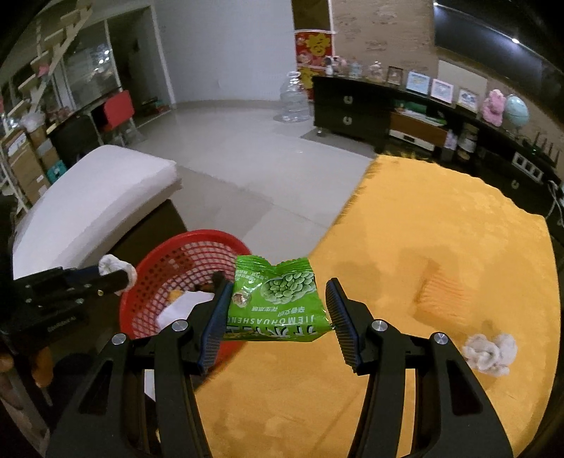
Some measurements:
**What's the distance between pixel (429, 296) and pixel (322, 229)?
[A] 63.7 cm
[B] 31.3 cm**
A

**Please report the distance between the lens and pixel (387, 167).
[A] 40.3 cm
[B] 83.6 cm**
A

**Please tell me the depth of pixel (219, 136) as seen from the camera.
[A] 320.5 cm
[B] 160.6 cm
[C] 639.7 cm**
B

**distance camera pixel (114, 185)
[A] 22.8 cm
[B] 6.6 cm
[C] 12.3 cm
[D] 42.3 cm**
D

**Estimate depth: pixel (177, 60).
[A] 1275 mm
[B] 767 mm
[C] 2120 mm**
C

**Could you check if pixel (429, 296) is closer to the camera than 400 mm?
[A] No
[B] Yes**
B

